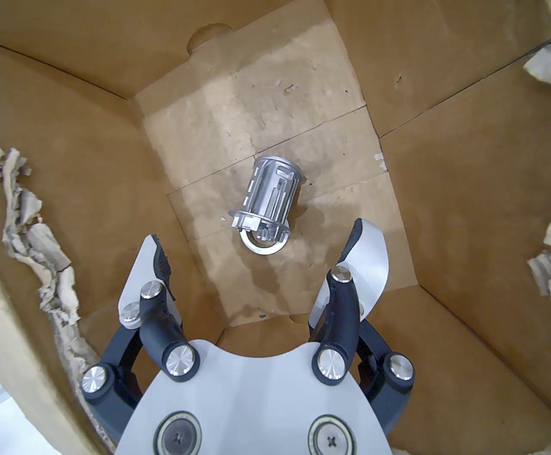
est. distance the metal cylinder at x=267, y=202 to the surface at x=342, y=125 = 10.4cm
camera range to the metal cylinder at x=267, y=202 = 16.4cm
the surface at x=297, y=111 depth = 19.0cm
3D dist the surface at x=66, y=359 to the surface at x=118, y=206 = 11.0cm
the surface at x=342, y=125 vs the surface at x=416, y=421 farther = The surface at x=342, y=125
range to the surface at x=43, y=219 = 11.4cm
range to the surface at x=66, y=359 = 10.0cm
